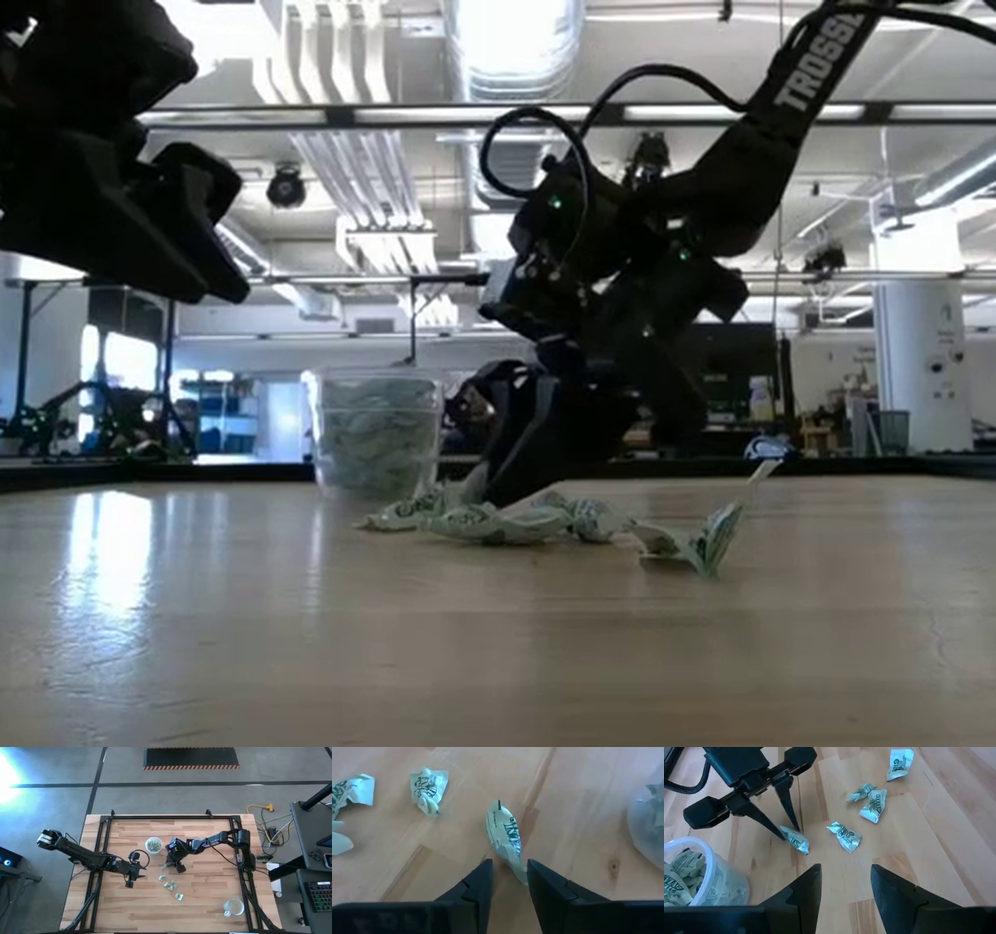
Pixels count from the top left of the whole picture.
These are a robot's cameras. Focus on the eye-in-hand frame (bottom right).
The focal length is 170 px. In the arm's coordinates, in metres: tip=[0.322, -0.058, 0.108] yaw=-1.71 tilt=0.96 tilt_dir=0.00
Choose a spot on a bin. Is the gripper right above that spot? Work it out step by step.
Bin: at (700, 874)
Going straight down, the gripper lands at: (857, 908)
Offset right in the picture: about -0.168 m
Offset up in the picture: about 0.028 m
Picture right, in the arm's axes = (cos(yaw), sin(yaw)) = (cos(-1.71), sin(-1.71)) = (-0.139, -0.990)
Picture up, in the arm's axes = (-sin(yaw), cos(yaw)) = (0.990, -0.139)
Move = offset right * picture right + offset up * picture up = -0.168 * (-0.139, -0.990) + 0.028 * (0.990, -0.139) = (0.051, 0.162) m
Goal = tip + move = (0.322, -0.058) + (0.051, 0.162) = (0.373, 0.104) m
Length of the move = sqrt(0.051^2 + 0.162^2) = 0.170 m
Lined up (within 0.02 m)? 0.170 >= 0.02, so no
